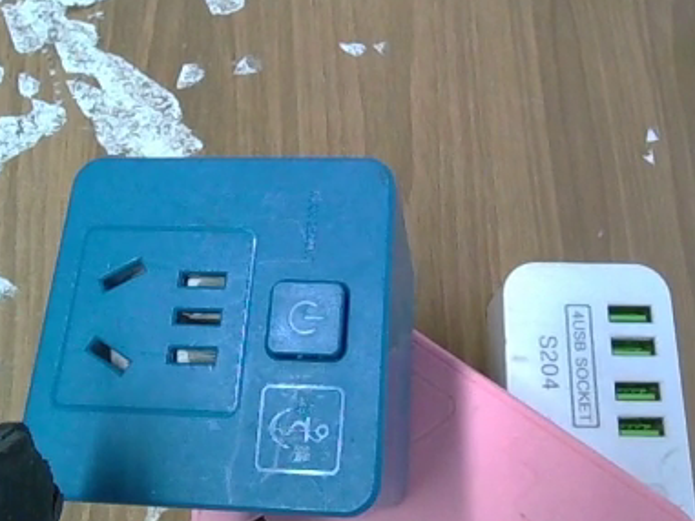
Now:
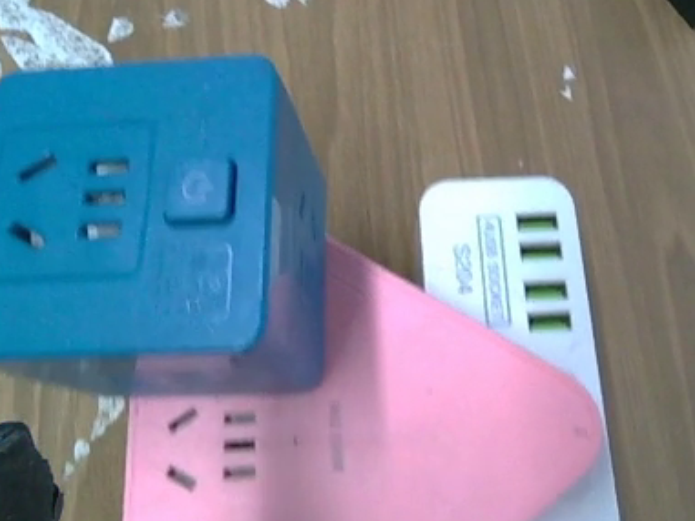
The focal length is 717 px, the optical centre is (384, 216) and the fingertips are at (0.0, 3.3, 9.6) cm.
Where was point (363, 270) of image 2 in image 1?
[453, 372]
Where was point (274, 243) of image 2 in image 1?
[386, 384]
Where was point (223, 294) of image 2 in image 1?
[333, 447]
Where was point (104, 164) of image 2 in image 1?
[198, 278]
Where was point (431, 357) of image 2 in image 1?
[525, 478]
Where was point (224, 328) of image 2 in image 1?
[334, 488]
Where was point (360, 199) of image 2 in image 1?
[433, 270]
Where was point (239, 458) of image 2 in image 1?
out of view
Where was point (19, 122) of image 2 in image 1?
[103, 219]
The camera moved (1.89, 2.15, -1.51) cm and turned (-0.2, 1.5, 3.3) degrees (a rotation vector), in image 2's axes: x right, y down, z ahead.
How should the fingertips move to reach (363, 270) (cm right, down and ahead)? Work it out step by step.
In image 1: (453, 372)
Lens distortion: small
Corrected for the turn = (453, 372) rotated by (0.2, -1.5, -3.3) degrees = (443, 365)
Disparity in y = 365 − 270 = 95 px
Pixels from centre = 365 − 216 = 149 px
Depth = (focal length × move down − pixels from centre × move ahead) ÷ disparity = (717 × 2.15 − 149 × (-1.51)) ÷ 95 = (1541.55 − (-224.99)) ÷ 95 = 1766.54 ÷ 95 = 18.6 cm
Right of the camera = (x − centre x) × depth ÷ focal length = (363 − 384) × 18.6 ÷ 717 = -0.5 cm
Down from the camera = (y − centre y) × depth ÷ focal length = (270 − 216) × 18.6 ÷ 717 = 1.4 cm
From the fingertips = (right, down, depth) − fingertips = (-0.5, 1.4, 18.6) − (0.0, 3.3, 9.6) = (-0.5, -1.9, 9.0) cm
Between the fingers? no
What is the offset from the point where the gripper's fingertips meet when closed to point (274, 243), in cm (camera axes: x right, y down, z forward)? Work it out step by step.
In image 1: (386, 384)
Lens distortion: small
Corrected for the turn = (386, 384) rotated by (0.2, -1.5, -3.3) degrees = (377, 382)
Disparity in y = 382 − 243 = 139 px
Pixels from centre = 382 − 216 = 166 px
Depth = (focal length × move down − pixels from centre × move ahead) ÷ disparity = (717 × 2.15 − 166 × (-1.51)) ÷ 139 = (1541.55 − (-250.66)) ÷ 139 = 1792.21 ÷ 139 = 12.9 cm
Right of the camera = (x − centre x) × depth ÷ focal length = (274 − 384) × 12.9 ÷ 717 = -2.0 cm
Down from the camera = (y − centre y) × depth ÷ focal length = (243 − 216) × 12.9 ÷ 717 = 0.5 cm
From the fingertips = (right, down, depth) − fingertips = (-2.0, 0.5, 12.9) − (0.0, 3.3, 9.6) = (-2.0, -2.8, 3.3) cm
Between the fingers? no
